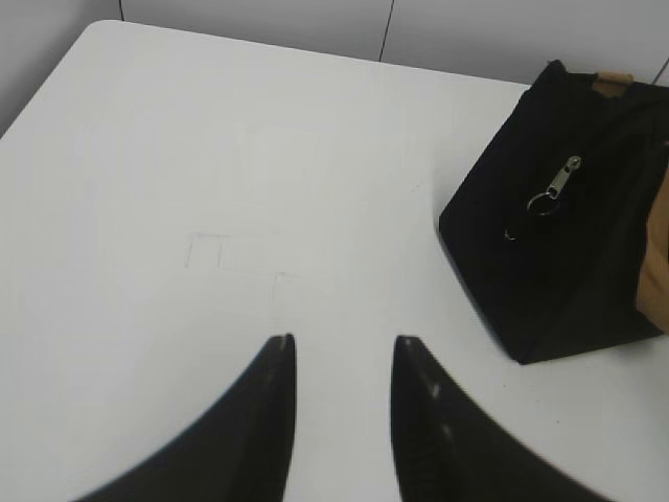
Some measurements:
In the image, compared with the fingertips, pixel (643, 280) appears higher.
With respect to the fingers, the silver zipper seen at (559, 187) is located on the right.
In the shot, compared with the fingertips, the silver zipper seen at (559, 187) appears higher.
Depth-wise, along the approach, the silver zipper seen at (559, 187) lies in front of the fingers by 9.8in.
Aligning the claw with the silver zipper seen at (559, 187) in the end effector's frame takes 6.0in to the right and 0.9in down.
